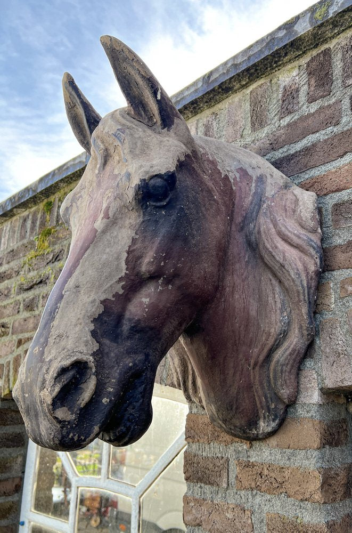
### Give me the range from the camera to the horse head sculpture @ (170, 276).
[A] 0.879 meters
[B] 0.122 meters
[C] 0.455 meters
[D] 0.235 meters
A

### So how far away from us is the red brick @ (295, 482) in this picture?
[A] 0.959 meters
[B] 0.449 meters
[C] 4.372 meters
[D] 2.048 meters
A

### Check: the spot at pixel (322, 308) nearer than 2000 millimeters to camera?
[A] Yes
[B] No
A

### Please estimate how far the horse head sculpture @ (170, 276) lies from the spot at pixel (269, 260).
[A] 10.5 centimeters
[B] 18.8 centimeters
B

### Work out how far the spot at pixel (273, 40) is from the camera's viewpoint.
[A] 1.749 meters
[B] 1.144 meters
B

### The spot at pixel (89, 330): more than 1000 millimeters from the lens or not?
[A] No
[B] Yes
A

